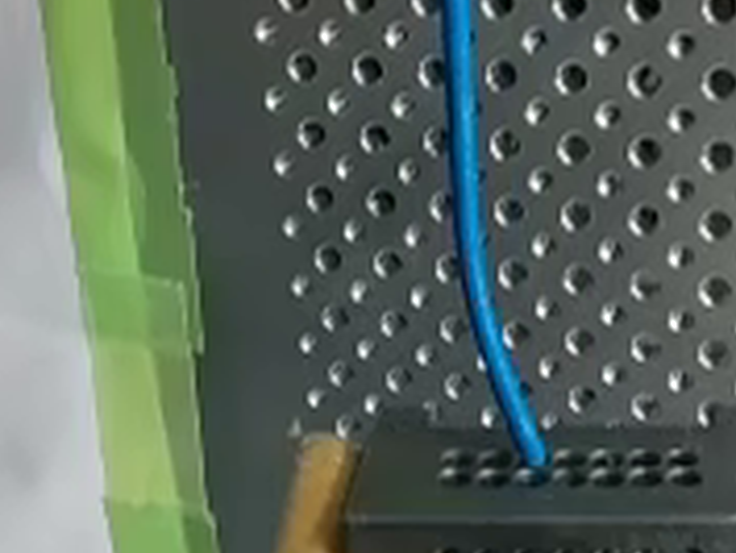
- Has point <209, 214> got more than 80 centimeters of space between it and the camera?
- no
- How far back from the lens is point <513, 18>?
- 33.2 centimeters
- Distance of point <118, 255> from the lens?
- 42.0 centimeters
